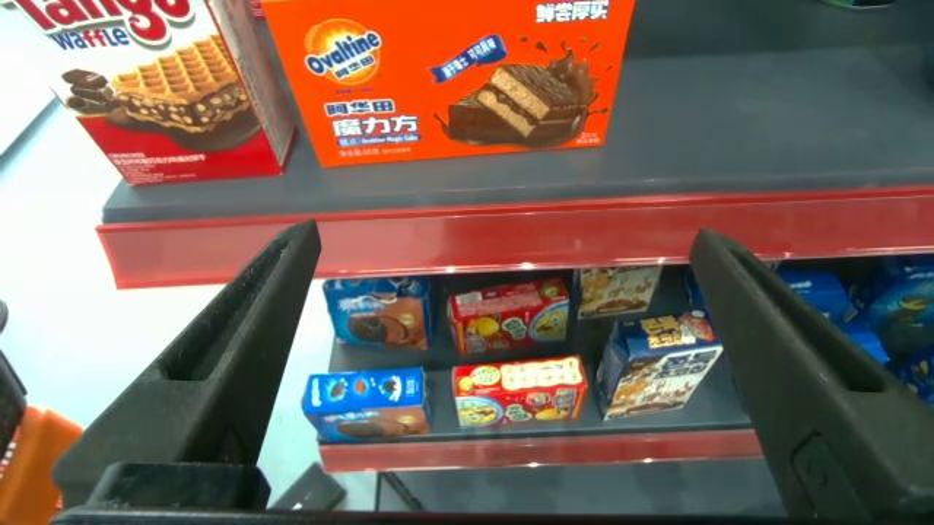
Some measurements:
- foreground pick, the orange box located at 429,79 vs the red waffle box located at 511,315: the orange box
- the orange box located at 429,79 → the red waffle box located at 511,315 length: 38.0 centimetres
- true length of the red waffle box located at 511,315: 13.9 centimetres
